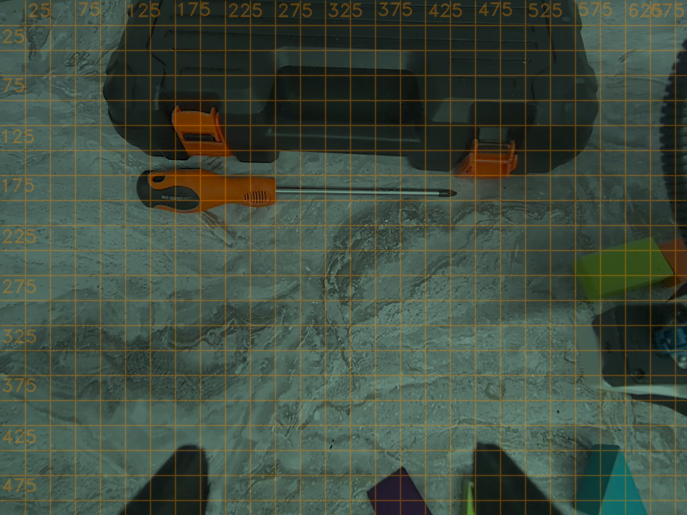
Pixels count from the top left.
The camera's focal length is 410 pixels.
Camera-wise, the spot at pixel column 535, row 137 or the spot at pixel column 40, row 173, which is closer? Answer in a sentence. The spot at pixel column 535, row 137 sits closer.
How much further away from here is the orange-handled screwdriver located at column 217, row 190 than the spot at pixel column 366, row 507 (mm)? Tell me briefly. Roughly 54 millimetres farther from the camera.
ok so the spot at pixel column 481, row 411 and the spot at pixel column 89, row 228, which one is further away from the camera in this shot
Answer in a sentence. The farther one is the spot at pixel column 89, row 228.
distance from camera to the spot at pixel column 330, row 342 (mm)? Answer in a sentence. I'd estimate 309 millimetres.
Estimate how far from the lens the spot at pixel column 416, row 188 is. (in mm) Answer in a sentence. It's 350 millimetres away.
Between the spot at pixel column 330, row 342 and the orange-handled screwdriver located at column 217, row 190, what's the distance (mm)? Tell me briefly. 143 millimetres or so.
